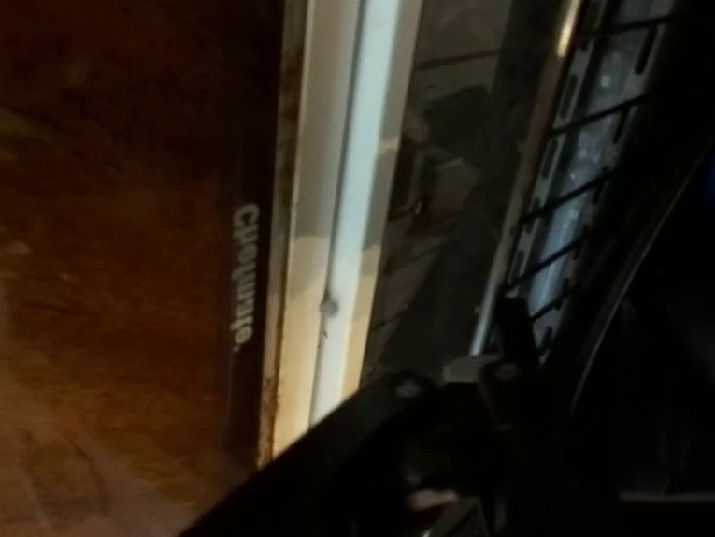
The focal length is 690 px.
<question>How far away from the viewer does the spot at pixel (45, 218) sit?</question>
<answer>14.4 centimeters</answer>
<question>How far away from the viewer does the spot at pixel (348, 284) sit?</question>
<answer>17.3 centimeters</answer>
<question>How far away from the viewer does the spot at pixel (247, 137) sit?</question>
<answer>16.9 centimeters</answer>
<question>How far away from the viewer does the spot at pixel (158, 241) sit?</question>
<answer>16.6 centimeters</answer>
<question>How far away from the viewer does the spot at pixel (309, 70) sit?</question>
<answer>13.6 centimeters</answer>
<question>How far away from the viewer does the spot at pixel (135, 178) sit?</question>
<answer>15.3 centimeters</answer>
